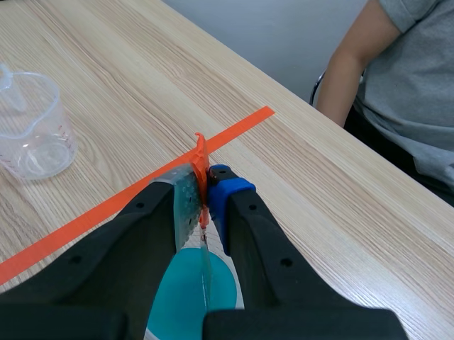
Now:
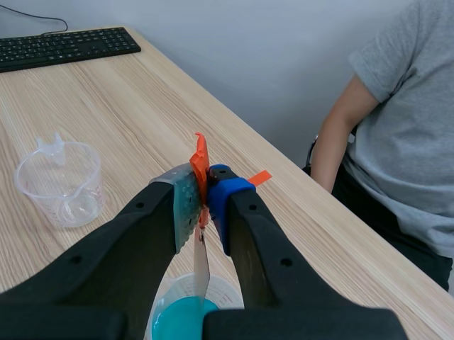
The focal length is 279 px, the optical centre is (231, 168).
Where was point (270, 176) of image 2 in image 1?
[273, 112]
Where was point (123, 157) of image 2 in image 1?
[97, 99]
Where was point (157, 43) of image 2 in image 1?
out of view
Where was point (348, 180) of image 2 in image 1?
[358, 120]
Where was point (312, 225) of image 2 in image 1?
[325, 163]
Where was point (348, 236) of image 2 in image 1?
[367, 173]
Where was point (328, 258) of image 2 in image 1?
[346, 198]
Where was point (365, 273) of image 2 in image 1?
[389, 213]
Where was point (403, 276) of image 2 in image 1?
[432, 214]
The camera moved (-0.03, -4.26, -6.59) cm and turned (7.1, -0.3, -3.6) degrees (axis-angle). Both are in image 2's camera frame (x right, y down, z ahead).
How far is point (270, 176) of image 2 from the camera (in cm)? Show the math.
In image 1: (273, 112)
Lens distortion: small
Corrected for the turn = (273, 112) rotated by (-7.1, 0.3, 3.6) degrees = (276, 150)
Shift in y = 150 - 176 = -26 px
Pixels from centre = 150 - 168 = -18 px
Depth = (focal length * move down - pixels from centre * move ahead) / shift = (279 * (-4.26) - (-18) * (-6.59)) / (-26) = (-1188.54 - 118.62) / (-26) = -1307.16 / (-26) = 50.3 cm
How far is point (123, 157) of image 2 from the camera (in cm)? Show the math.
In image 1: (97, 99)
Lens distortion: small
Corrected for the turn = (97, 99) rotated by (-7.1, 0.3, 3.6) degrees = (105, 127)
Shift in y = 127 - 157 = -30 px
Pixels from centre = 127 - 168 = -41 px
Depth = (focal length * move down - pixels from centre * move ahead) / shift = (279 * (-4.26) - (-41) * (-6.59)) / (-30) = (-1188.54 - 270.19) / (-30) = -1458.73 / (-30) = 48.6 cm
